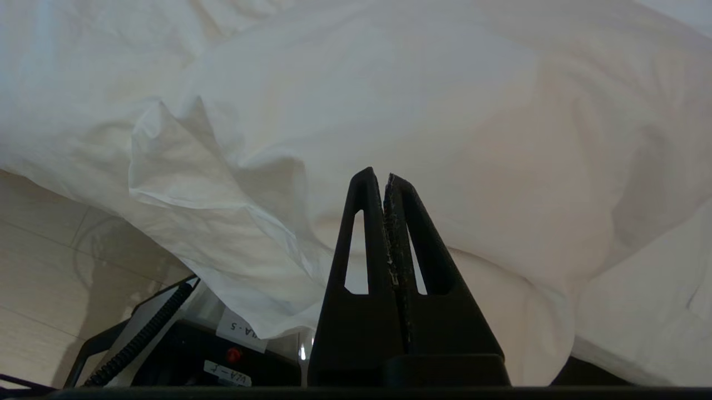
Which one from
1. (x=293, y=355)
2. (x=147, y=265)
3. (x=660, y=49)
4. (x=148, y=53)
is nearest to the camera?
(x=660, y=49)

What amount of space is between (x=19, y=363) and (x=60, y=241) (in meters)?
0.36

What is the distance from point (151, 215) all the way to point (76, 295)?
32.63 inches

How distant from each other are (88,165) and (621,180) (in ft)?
1.61

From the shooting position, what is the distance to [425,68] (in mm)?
207

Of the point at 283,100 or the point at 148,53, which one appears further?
the point at 148,53

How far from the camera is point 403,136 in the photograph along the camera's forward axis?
19.7 cm

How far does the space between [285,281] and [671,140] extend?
0.35 m

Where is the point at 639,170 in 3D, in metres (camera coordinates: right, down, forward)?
(0.162, -0.018, 0.207)

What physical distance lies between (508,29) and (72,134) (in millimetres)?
423

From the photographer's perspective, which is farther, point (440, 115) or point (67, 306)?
point (67, 306)

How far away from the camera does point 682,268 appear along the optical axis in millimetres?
372

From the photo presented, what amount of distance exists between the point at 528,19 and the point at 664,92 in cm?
8.3

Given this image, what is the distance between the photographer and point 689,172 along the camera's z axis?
21.5cm

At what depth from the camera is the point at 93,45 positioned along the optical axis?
0.37m

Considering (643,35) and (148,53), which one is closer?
(643,35)

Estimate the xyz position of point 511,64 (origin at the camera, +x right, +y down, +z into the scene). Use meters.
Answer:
(0.080, -0.072, 0.188)

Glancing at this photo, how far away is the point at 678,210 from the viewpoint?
233 mm

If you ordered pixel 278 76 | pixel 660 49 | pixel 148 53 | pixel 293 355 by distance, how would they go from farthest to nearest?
pixel 293 355, pixel 148 53, pixel 278 76, pixel 660 49

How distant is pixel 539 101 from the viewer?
18.6cm

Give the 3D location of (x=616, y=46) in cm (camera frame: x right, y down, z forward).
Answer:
(13.5, -8.1, 18.7)

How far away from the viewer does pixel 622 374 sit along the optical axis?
0.43 metres

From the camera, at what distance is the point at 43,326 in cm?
101.1
